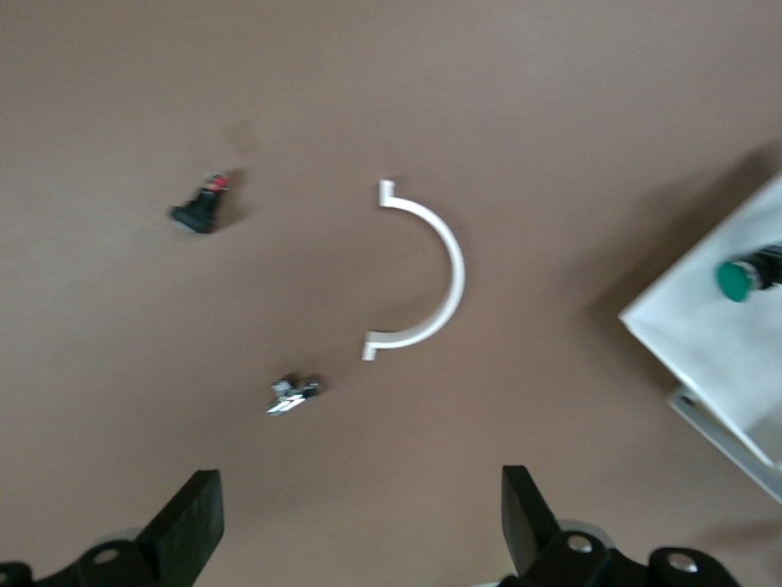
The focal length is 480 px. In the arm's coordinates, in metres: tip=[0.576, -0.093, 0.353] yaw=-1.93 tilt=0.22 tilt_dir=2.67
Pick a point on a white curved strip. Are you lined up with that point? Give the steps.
White curved strip: pixel (400, 339)
Where the gripper would land: (392, 254)
Error right in the picture ≈ 0.006 m
Error up in the picture ≈ -0.093 m
Picture right, in the arm's axes = (cos(yaw), sin(yaw)) = (cos(-1.93), sin(-1.93)) = (-0.352, -0.936)
Picture up, in the arm's axes = (-sin(yaw), cos(yaw)) = (0.936, -0.352)
Move = error right × picture right + error up × picture up = 0.006 × (-0.352, -0.936) + (-0.093) × (0.936, -0.352) = (-0.089, 0.027) m
Goal = tip + move = (0.576, -0.093) + (-0.089, 0.027) = (0.487, -0.066) m
Length of the move = √((-0.089)² + 0.027²) = 0.093 m
Lined up (within 0.02 m)? 0.093 ≥ 0.02, so no
